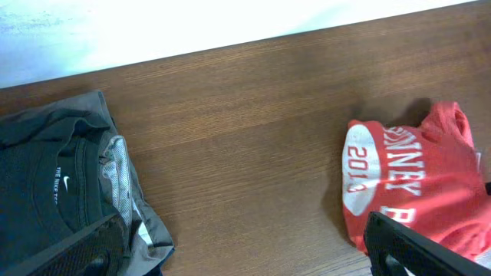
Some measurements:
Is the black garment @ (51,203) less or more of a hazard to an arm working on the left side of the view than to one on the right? more
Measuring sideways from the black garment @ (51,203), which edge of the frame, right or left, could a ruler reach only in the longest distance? right
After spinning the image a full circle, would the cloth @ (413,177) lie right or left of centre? right
